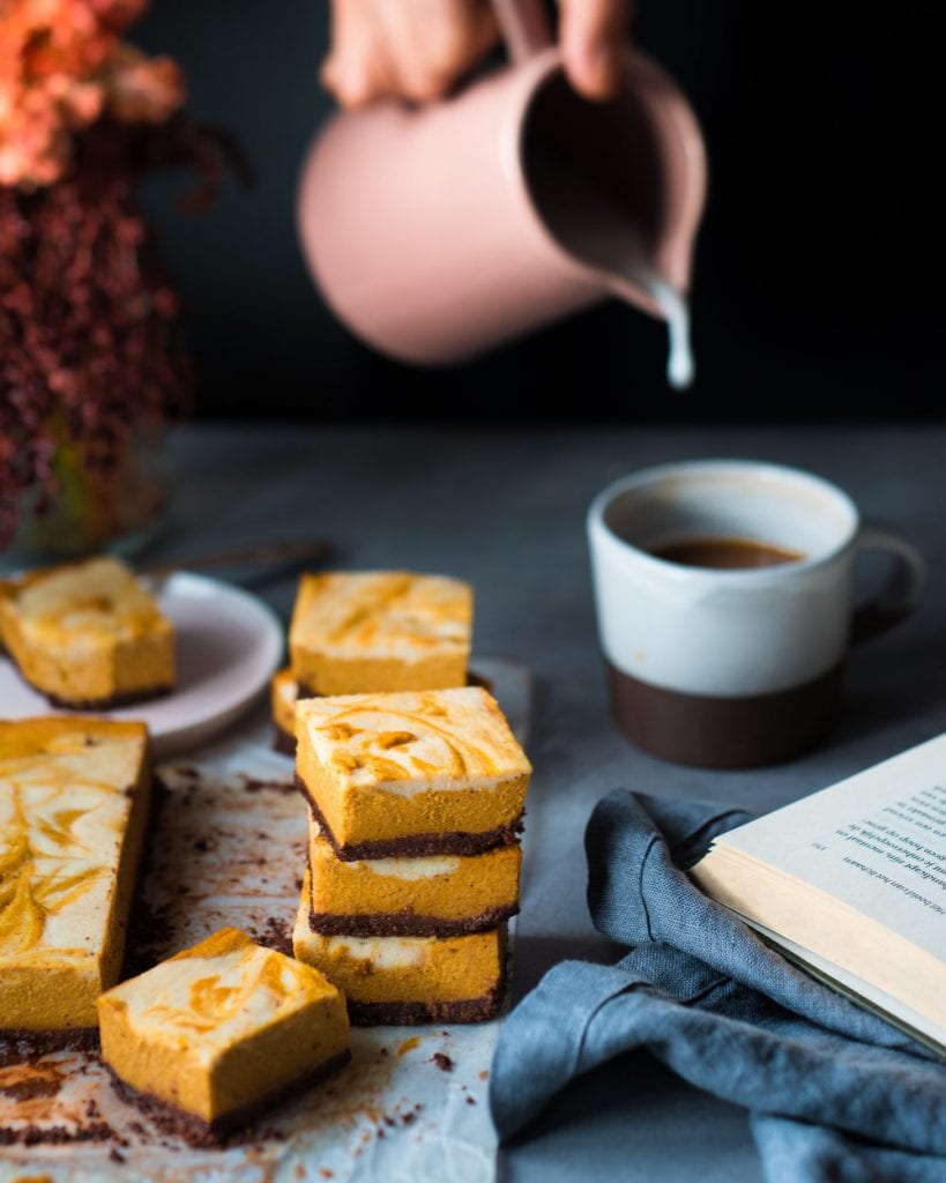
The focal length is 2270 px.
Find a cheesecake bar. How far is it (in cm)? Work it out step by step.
Location: (221, 1035)
Opposite edges: (105, 1058), (344, 1006)
Size in the image = sqrt((344 - 105)^2 + (1058 - 1006)^2) = 245 px
Actual size ≈ 6.2 cm
Depth = focal length * actual size / size in the image = 2270 * 6.2 / 245 = 57.4 cm
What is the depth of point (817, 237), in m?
0.955
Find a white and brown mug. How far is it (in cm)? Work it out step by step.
Location: (735, 607)
Opposite edges: (656, 753), (803, 473)
Size in the image = sqrt((803 - 656)^2 + (753 - 473)^2) = 316 px
Actual size ≈ 9.9 cm
Depth = focal length * actual size / size in the image = 2270 * 9.9 / 316 = 71.1 cm
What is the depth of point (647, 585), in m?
0.687
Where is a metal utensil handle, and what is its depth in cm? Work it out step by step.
Location: (243, 557)
Opposite edges: (141, 572), (328, 548)
Size in the image = sqrt((328 - 141)^2 + (572 - 548)^2) = 189 px
Actual size ≈ 7.2 cm
Depth = focal length * actual size / size in the image = 2270 * 7.2 / 189 = 86.5 cm
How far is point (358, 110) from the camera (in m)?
0.823
